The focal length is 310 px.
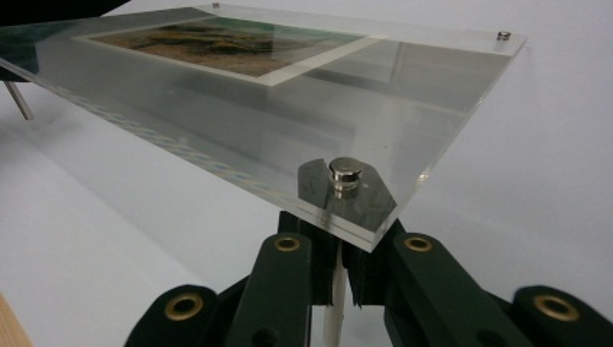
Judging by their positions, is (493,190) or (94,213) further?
(94,213)

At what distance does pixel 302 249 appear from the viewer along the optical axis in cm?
7.0

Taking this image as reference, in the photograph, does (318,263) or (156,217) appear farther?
(156,217)

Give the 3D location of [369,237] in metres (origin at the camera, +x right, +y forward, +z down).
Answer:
(0.014, 0.067, 0.013)

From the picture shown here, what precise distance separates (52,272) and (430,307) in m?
0.181

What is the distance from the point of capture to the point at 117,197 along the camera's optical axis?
0.605ft

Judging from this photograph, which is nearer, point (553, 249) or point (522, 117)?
point (553, 249)

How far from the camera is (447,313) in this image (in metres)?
0.051

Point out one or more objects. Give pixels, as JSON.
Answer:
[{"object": "metal cap", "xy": [344, 174]}, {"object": "white post", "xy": [334, 315]}]

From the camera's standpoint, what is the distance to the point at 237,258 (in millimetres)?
145

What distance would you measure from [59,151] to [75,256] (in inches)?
4.22

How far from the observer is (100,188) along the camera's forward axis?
0.191 metres

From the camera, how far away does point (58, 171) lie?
210mm

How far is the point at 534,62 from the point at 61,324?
0.973 ft

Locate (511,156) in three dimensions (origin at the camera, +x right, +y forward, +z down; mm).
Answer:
(103, 156, -9)

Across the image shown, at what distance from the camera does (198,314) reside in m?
0.054

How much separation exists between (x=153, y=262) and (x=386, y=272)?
0.393 feet

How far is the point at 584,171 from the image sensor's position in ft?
0.469
